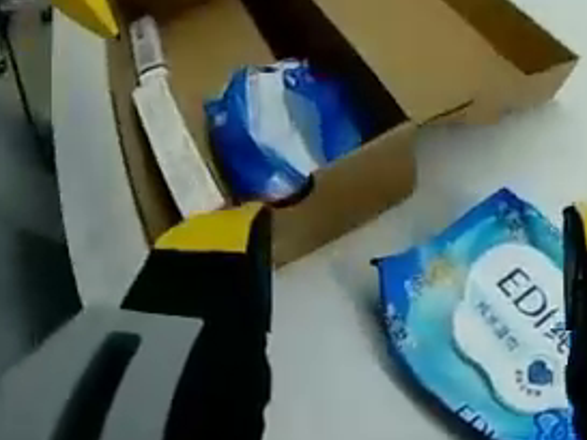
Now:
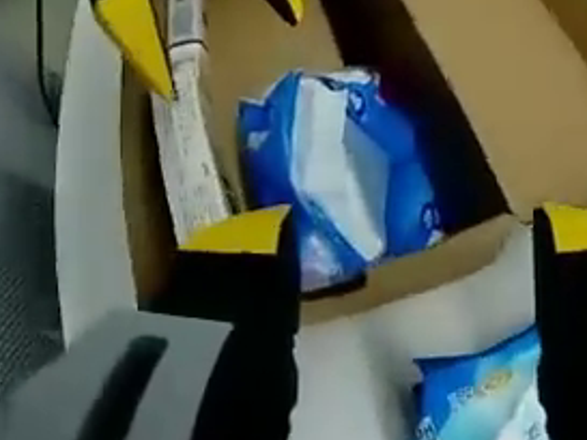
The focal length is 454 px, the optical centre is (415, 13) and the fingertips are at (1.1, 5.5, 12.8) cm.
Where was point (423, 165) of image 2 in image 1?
[346, 113]
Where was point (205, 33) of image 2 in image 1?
[166, 58]
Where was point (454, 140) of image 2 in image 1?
[364, 86]
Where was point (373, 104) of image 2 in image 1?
[304, 80]
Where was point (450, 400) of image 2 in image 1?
[406, 289]
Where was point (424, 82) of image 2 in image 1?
[340, 57]
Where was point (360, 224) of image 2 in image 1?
[305, 158]
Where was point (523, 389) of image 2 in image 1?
[466, 275]
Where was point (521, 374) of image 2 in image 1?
[463, 263]
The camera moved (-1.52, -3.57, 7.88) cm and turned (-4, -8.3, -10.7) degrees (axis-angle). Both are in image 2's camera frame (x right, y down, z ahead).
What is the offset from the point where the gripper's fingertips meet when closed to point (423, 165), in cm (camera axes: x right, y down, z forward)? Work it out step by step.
Same point in image 1: (346, 113)
Lens distortion: small
With the camera's turn undone = (346, 113) rotated by (4, 8.3, 10.7) degrees = (398, 71)
Disparity in y = 71 - 165 = -94 px
Pixels from centre = 71 - 13 = 58 px
Depth = (focal length * move down - pixels from centre * move ahead) / disparity = (454 * (-3.57) - 58 * 7.88) / (-94) = (-1620.78 - 457.04) / (-94) = -2077.82 / (-94) = 22.1 cm
Right of the camera ~ 0.4 cm
Down from the camera ~ 7.7 cm
Offset = (right, down, depth) - fingertips = (0.4, 7.7, 22.1) - (1.1, 5.5, 12.8) = (-0.7, 2.2, 9.3) cm
Would the fingertips close on that exact spot? no
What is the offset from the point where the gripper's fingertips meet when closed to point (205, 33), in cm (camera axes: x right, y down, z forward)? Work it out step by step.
Same point in image 1: (166, 58)
Lens distortion: noticeable, but triangulation still works here
With the camera's turn undone = (166, 58) rotated by (4, 8.3, 10.7) degrees = (245, -14)
Disparity in y = -14 - 33 = -47 px
Pixels from centre = -14 - 13 = -27 px
Depth = (focal length * move down - pixels from centre * move ahead) / disparity = (454 * (-3.57) - (-27) * 7.88) / (-47) = (-1620.78 - (-212.76)) / (-47) = -1408.02 / (-47) = 30.0 cm
Right of the camera ~ -15.0 cm
Down from the camera ~ 1.4 cm
Offset = (right, down, depth) - fingertips = (-15.0, 1.4, 30.0) - (1.1, 5.5, 12.8) = (-16.1, -4.1, 17.2) cm
Would the fingertips close on that exact spot? no
